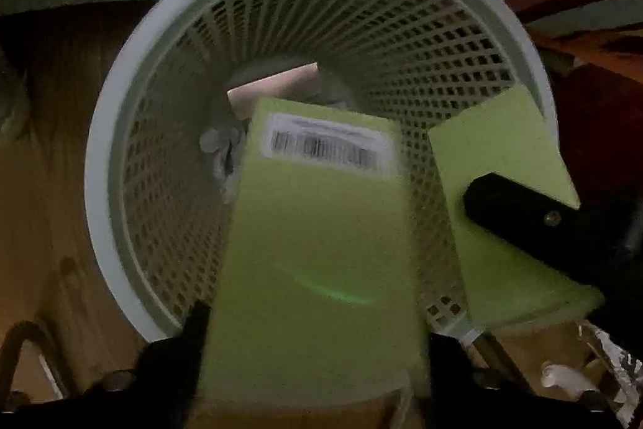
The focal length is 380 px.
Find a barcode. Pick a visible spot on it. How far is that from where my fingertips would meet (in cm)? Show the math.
Where the fingertips would meet: pixel (301, 316), depth ≈ 13.1 cm
Barcode: pixel (317, 147), depth ≈ 9.3 cm
Ahead = object depth - fingertip depth = 9.3 - 13.1 = -3.8 cm
Right of the fingertips ≈ 0.4 cm
Down from the fingertips ≈ -5.2 cm
Distance = √(ahead² + right² + down²) = √((-3.8)² + 0.4² + (-5.2)²) = 6.5 cm
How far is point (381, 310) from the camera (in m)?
0.075
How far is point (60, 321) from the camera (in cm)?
39.8
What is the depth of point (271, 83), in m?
0.324
